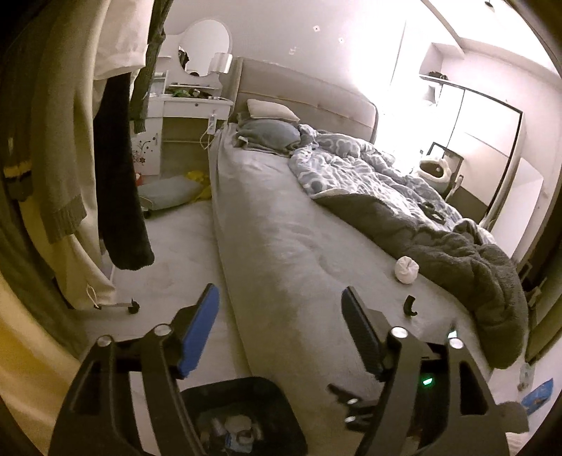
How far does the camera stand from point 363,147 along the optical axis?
5.249 feet

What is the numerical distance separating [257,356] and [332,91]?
6.680 ft

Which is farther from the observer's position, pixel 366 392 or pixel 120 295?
pixel 120 295

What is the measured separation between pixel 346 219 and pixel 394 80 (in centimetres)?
240.2

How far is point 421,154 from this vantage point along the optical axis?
1.903 metres

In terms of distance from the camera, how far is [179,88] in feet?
4.081

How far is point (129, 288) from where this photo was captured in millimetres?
705

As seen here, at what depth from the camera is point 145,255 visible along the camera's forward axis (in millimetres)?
488

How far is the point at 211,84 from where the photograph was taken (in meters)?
1.358

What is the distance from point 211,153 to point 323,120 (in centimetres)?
101.7

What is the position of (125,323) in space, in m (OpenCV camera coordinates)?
(-0.555, 0.330, 0.581)

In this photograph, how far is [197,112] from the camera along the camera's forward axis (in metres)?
1.242

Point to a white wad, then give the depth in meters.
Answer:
[406, 269], 0.446 meters

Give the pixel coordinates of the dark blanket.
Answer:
[456, 253]

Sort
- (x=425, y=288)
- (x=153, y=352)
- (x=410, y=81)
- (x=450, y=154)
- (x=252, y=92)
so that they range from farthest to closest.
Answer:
(x=410, y=81)
(x=450, y=154)
(x=252, y=92)
(x=425, y=288)
(x=153, y=352)

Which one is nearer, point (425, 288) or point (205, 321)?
point (205, 321)

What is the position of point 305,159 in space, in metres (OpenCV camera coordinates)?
(0.130, -0.360, 1.018)

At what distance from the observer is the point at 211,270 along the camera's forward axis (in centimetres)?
92.1

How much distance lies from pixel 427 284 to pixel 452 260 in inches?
3.95

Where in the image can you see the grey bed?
[281,246]
